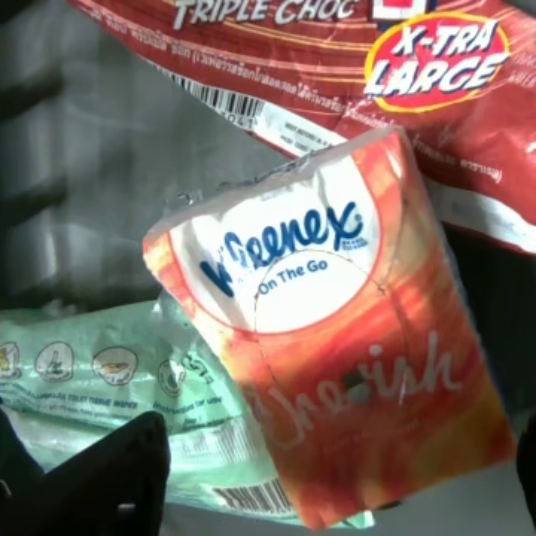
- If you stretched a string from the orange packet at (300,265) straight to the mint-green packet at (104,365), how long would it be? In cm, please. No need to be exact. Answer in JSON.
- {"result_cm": 8}
